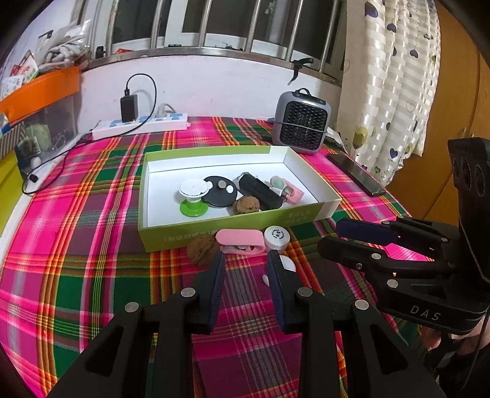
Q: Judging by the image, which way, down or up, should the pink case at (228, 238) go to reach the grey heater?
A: up
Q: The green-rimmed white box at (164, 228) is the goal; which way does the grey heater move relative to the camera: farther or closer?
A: closer
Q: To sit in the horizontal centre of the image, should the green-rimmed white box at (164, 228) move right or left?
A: right
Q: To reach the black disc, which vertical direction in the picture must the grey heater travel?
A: down
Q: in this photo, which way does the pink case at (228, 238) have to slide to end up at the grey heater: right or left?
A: right
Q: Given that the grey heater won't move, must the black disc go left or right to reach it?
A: right
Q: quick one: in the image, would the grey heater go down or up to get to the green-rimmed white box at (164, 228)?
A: down
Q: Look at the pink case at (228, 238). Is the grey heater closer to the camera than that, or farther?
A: farther
